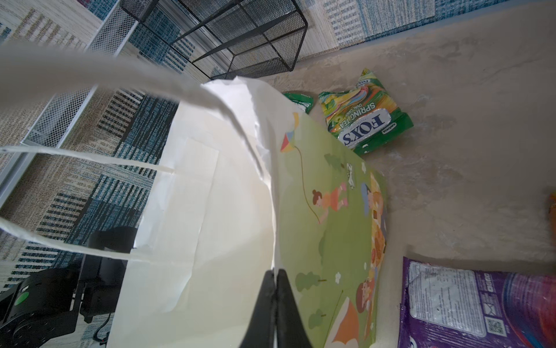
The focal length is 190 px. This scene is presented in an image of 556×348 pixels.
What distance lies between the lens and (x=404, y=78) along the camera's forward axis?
0.36 m

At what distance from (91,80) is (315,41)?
56.5 centimetres

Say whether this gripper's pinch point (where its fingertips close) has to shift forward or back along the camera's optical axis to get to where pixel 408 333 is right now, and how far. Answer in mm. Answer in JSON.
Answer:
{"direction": "forward", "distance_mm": 128}

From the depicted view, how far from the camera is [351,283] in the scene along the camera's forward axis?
165 millimetres

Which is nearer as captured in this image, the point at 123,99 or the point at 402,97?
the point at 402,97

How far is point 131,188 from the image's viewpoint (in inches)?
24.54

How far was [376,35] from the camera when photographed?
454 millimetres

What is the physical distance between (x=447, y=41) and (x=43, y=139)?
86.1 cm

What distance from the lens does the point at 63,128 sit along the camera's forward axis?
476 mm

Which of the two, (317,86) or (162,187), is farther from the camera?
(317,86)

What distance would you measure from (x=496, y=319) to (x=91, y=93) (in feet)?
2.67

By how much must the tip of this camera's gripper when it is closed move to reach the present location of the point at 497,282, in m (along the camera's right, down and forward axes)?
(0.224, 0.053, 0.100)

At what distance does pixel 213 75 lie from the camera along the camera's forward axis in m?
0.74

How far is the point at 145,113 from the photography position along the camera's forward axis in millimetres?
620

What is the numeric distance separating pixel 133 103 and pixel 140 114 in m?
0.03

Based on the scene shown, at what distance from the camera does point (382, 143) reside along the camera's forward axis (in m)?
0.32

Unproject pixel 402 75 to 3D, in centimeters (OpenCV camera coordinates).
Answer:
(23.9, -16.9, 36.5)

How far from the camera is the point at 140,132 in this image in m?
0.62

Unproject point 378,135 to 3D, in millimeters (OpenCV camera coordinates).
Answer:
(173, -56, 326)

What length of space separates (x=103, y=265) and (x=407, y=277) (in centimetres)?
40.9

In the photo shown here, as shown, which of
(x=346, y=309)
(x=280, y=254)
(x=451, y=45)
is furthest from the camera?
(x=451, y=45)

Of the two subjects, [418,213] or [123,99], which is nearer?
[418,213]

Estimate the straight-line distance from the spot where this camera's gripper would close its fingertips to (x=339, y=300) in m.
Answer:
0.08

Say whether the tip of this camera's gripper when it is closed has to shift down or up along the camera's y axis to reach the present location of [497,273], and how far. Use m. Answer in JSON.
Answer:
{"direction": "down", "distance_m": 0.047}

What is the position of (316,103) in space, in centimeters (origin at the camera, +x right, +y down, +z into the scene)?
(10.2, -15.8, 48.0)

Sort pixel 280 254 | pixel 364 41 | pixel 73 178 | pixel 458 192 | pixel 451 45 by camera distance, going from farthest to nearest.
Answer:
pixel 73 178, pixel 364 41, pixel 451 45, pixel 458 192, pixel 280 254

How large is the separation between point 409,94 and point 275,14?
36.7cm
